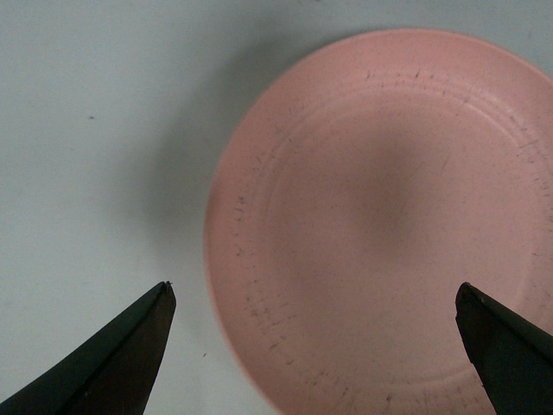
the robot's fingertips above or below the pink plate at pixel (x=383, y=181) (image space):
below
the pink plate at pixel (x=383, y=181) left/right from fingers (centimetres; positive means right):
5.2
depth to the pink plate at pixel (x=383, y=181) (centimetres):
19.7
